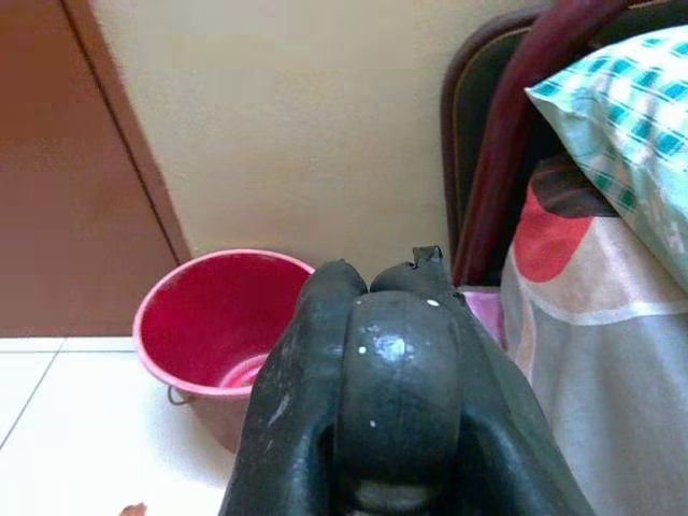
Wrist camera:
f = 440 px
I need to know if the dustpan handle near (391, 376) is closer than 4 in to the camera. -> Yes
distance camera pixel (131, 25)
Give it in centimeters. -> 50.9 cm
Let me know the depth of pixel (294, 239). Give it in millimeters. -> 718 mm
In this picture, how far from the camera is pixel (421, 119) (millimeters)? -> 560 mm
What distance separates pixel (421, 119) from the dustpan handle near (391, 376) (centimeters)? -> 54.5 cm
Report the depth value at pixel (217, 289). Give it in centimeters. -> 72.6 cm
